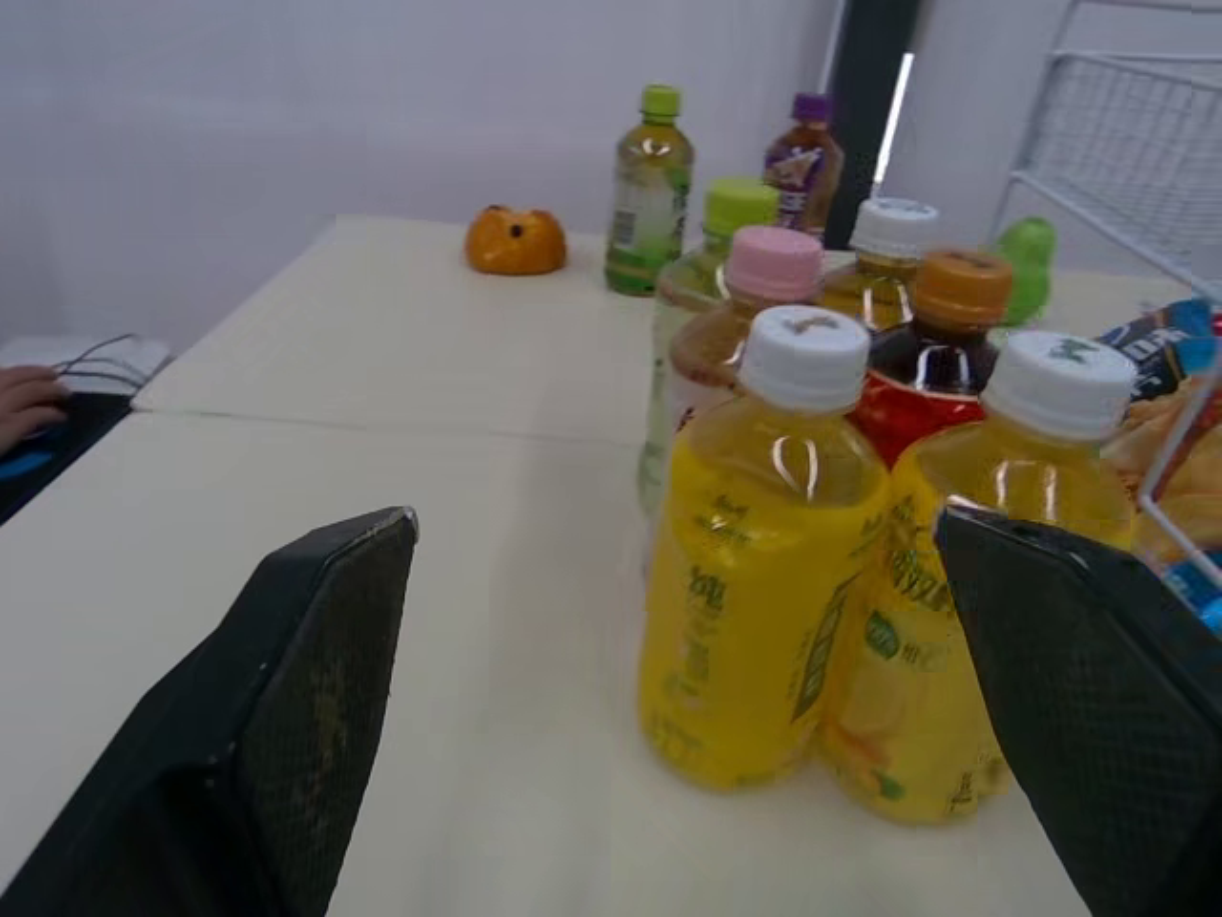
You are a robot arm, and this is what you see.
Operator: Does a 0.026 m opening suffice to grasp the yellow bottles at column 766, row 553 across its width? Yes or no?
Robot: no
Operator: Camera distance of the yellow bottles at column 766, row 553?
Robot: 0.195 m
